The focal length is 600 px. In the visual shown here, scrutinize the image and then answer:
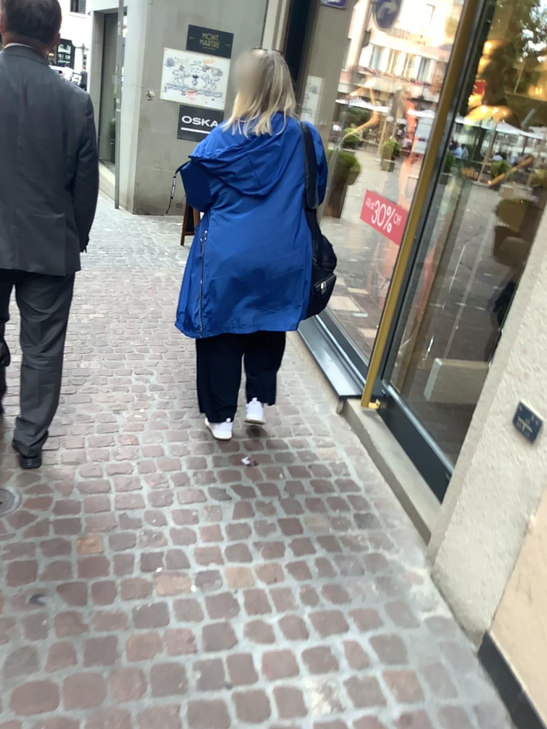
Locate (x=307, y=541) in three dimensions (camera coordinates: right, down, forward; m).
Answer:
(0.12, 0.65, 2.13)

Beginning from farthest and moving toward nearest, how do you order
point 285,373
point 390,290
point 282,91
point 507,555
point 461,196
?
point 285,373 → point 390,290 → point 461,196 → point 282,91 → point 507,555

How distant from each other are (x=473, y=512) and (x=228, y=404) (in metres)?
1.27

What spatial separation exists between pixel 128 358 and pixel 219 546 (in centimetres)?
168

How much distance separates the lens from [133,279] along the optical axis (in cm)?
485

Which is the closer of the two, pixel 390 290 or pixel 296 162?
pixel 296 162

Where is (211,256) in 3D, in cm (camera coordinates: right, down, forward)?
(-24, -38, 231)

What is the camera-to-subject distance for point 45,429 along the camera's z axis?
2.53 metres

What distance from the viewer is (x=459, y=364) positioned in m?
3.15

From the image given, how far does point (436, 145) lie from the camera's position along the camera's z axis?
8.46 feet

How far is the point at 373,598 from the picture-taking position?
1914 mm

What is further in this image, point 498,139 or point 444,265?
point 498,139

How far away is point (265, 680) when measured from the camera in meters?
1.58

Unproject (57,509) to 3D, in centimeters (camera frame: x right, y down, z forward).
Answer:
(-76, 54, 214)

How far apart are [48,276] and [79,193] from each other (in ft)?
1.03

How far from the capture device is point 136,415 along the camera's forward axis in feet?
9.37

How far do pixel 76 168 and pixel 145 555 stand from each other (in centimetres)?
132

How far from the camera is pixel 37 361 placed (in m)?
2.26

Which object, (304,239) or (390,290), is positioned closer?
(304,239)

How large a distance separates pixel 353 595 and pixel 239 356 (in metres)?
1.12

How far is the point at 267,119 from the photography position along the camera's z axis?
7.17 feet

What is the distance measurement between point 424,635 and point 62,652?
1.03 m

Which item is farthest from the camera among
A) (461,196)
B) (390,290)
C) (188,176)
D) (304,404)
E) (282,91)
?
(304,404)
